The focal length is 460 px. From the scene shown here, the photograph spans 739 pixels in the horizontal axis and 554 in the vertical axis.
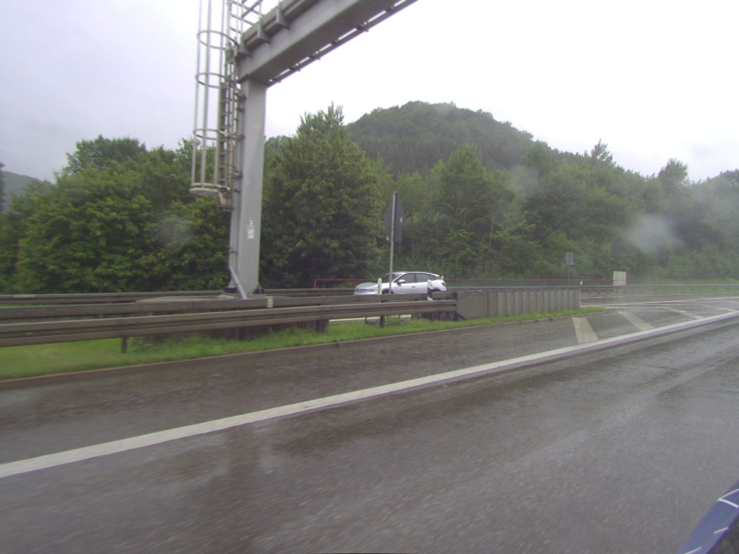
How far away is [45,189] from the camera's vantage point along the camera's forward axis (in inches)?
883

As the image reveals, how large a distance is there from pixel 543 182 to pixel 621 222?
8590 millimetres

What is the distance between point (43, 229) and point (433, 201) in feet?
133

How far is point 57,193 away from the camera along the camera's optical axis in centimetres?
2359

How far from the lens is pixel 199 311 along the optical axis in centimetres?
878

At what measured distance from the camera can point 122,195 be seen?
24.6 metres

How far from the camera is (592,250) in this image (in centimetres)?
4397

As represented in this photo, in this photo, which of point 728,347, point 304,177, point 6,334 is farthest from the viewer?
point 304,177

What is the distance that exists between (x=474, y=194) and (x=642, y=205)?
1898cm

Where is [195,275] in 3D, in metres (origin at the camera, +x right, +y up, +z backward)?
(-8.79, 0.05, -22.98)

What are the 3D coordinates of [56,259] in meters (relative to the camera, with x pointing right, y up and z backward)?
(-14.72, 0.78, -21.38)

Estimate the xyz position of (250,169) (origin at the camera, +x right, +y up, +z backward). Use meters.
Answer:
(-2.65, 2.31, -10.16)

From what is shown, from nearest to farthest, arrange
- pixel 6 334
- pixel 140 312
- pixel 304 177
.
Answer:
pixel 6 334
pixel 140 312
pixel 304 177

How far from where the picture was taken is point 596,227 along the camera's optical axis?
46.1 m

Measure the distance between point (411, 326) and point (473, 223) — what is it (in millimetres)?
40360

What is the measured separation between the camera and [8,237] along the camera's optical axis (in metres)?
45.5

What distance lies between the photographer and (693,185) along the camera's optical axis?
71.0 meters

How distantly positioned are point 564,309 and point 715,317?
495cm

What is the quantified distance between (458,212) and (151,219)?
39.7 metres

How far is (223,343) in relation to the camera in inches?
336

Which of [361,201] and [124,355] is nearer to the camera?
[124,355]

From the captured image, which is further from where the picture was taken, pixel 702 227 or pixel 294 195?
pixel 702 227

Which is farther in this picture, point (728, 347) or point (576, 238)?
point (576, 238)
